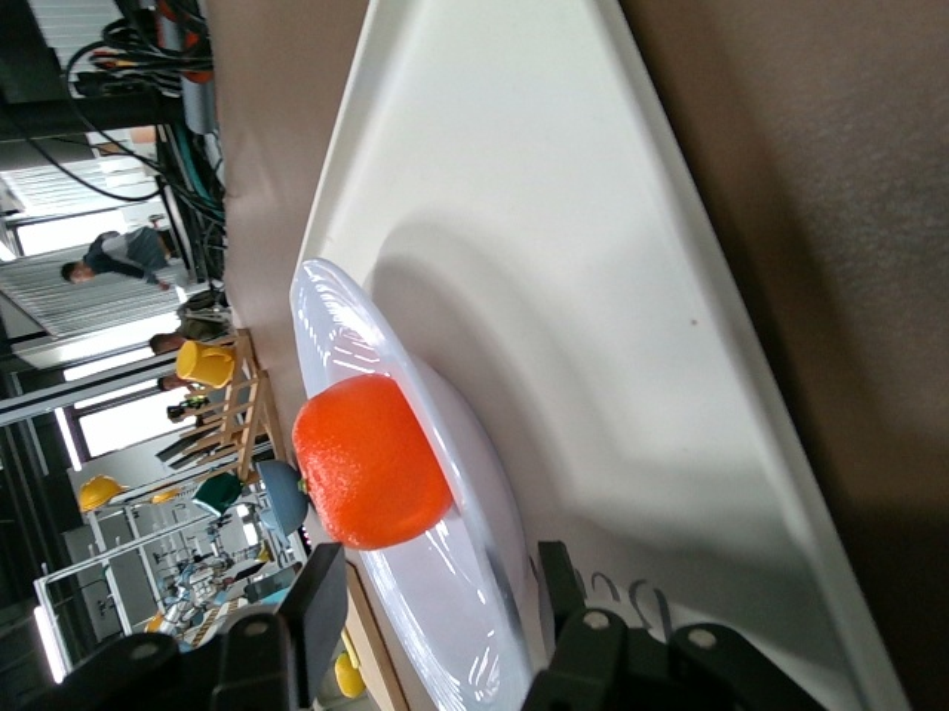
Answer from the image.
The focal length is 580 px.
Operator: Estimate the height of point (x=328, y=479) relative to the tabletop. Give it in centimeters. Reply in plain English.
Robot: Point (x=328, y=479) is 5.9 cm above the tabletop.
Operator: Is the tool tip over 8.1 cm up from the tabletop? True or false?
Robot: False.
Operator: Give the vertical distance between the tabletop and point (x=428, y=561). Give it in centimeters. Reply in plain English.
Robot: Measured up from the tabletop, point (x=428, y=561) is at 1.8 cm.
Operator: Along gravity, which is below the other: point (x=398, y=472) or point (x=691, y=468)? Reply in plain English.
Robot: The one that's lower is point (x=691, y=468).
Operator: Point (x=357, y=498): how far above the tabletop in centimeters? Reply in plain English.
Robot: Point (x=357, y=498) is 5.2 cm above the tabletop.
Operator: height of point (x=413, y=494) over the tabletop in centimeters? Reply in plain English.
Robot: Measured up from the tabletop, point (x=413, y=494) is at 3.4 cm.
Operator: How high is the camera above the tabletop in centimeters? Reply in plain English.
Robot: The camera is 9.0 cm above the tabletop.
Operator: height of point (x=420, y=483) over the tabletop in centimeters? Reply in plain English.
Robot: Relative to the tabletop, the height of point (x=420, y=483) is 3.0 cm.
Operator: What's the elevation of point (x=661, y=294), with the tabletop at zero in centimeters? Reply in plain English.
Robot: Relative to the tabletop, the height of point (x=661, y=294) is 0.0 cm.
